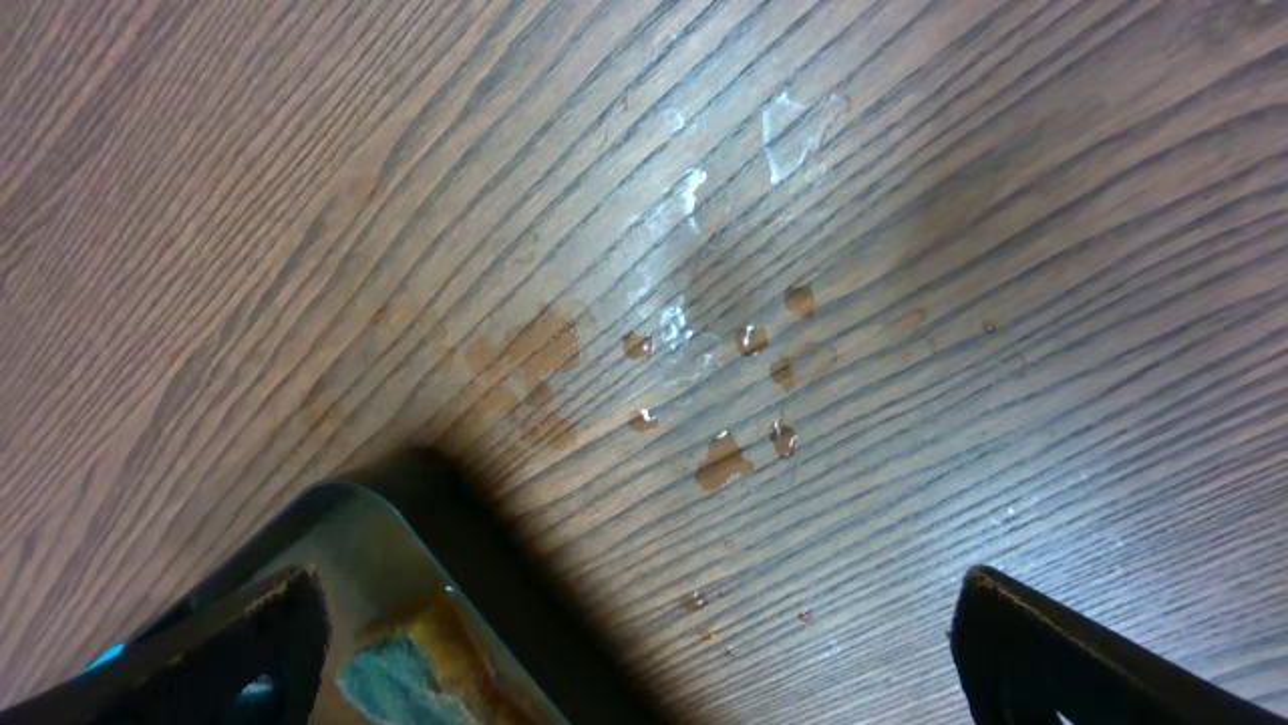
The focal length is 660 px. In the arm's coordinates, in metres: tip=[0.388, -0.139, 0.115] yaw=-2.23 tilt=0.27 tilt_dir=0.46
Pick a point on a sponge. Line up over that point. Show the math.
Sponge: at (413, 675)
Where the gripper would land: (733, 358)
Error right in the picture ≈ -0.111 m
Error up in the picture ≈ -0.128 m
Picture right, in the arm's axes = (cos(yaw), sin(yaw)) = (cos(-2.23), sin(-2.23)) = (-0.612, -0.790)
Picture up, in the arm's axes = (-sin(yaw), cos(yaw)) = (0.790, -0.612)
Move = error right * picture right + error up * picture up = -0.111 * (-0.612, -0.790) + (-0.128) * (0.790, -0.612) = (-0.033, 0.166) m
Goal = tip + move = (0.388, -0.139) + (-0.033, 0.166) = (0.355, 0.027) m
Length of the move = sqrt((-0.033)^2 + 0.166^2) = 0.169 m
Lined up before the move (within 0.02 m)? 0.169 >= 0.02, so no
